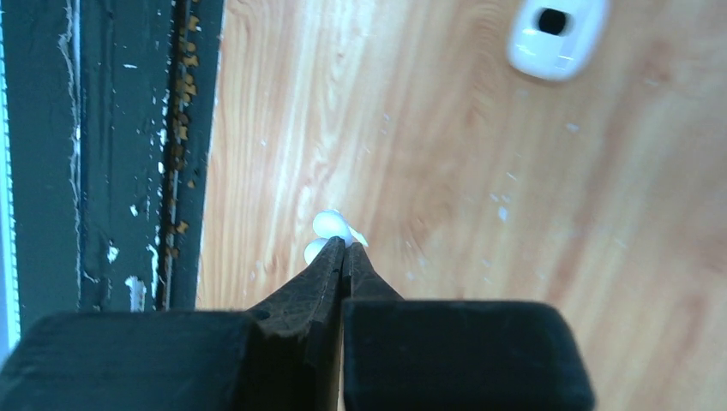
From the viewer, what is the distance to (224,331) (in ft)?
0.109

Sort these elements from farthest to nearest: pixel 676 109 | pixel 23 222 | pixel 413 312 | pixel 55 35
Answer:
1. pixel 23 222
2. pixel 55 35
3. pixel 676 109
4. pixel 413 312

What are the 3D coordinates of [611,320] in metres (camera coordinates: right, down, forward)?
(0.184, 0.086, 0.267)

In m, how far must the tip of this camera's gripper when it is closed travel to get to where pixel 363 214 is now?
0.115

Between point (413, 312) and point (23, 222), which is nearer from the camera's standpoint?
point (413, 312)

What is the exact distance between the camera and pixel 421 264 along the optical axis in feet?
0.883

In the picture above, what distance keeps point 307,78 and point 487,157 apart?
13.1 cm

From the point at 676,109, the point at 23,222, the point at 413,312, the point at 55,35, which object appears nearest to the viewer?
the point at 413,312

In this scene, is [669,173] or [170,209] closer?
[669,173]

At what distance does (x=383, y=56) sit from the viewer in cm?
23.6

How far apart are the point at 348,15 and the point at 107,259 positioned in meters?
0.263

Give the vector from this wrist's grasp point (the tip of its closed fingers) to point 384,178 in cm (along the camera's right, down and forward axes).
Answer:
(2.3, -3.5, 10.7)

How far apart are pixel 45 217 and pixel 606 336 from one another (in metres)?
0.438

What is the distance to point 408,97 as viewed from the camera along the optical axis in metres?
0.241

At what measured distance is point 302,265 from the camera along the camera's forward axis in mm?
279

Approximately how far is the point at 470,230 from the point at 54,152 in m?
0.309

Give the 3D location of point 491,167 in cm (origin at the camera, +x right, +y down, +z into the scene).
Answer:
(8.9, -2.4, 24.7)

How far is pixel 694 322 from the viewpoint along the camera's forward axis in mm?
261

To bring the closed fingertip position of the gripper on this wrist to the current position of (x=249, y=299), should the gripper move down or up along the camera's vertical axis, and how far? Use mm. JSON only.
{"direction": "down", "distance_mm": 58}

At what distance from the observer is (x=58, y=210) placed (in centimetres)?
28.2

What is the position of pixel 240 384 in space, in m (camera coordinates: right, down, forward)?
(-0.011, 0.017, 0.035)

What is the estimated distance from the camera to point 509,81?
233 mm

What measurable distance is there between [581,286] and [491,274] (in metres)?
0.064

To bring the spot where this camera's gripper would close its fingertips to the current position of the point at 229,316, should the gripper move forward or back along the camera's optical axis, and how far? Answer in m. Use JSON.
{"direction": "back", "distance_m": 0.115}

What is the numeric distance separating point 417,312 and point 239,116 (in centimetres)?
24.8

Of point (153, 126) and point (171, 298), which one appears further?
point (171, 298)

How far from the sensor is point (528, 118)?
23.7 cm
